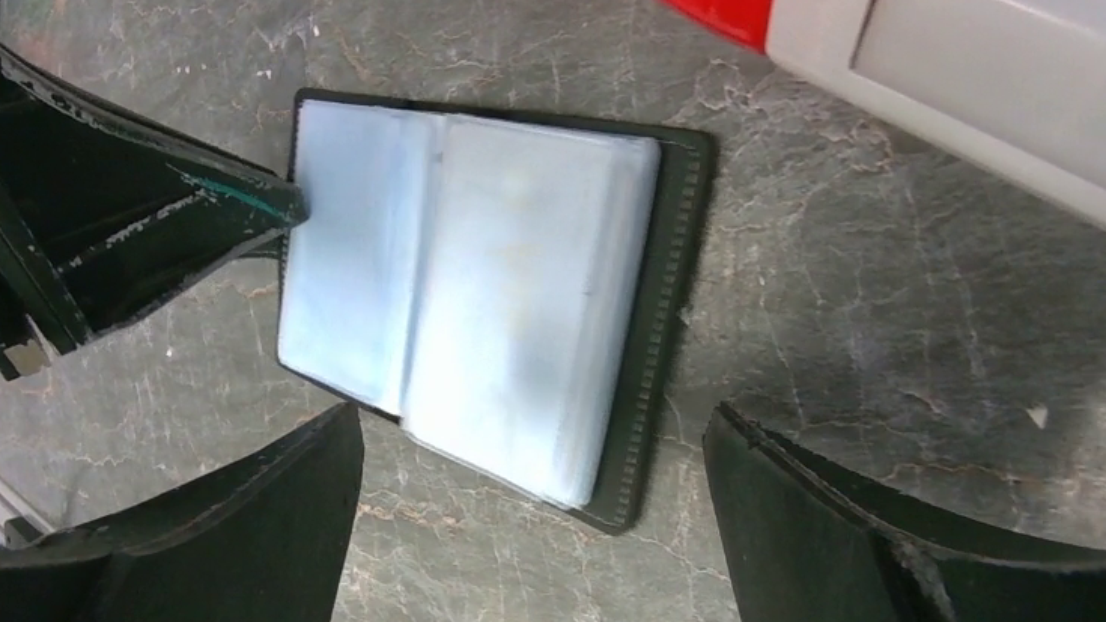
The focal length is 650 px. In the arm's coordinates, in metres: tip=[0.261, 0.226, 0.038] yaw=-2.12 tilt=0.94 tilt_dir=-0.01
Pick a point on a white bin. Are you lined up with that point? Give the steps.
White bin: pixel (989, 70)
Going straight down, the gripper lands at: (587, 398)
Offset right in the image ≈ 0.083 m
Offset up in the image ≈ 0.060 m
Image right, in the arm's axes = (cos(yaw), sin(yaw)) = (cos(-2.12), sin(-2.12)) = (-0.522, -0.853)
Image up, in the arm's axes = (-sin(yaw), cos(yaw)) = (0.853, -0.522)
Move = offset right × image right + offset up × image up = 0.083 × (-0.522, -0.853) + 0.060 × (0.853, -0.522) = (0.008, -0.102) m
New position = tip + move = (0.261, 0.226) + (0.008, -0.102) = (0.269, 0.124) m
Length of the move = √(0.008² + (-0.102)²) = 0.102 m
Lined up (within 0.02 m)? 0.102 ≥ 0.02, so no
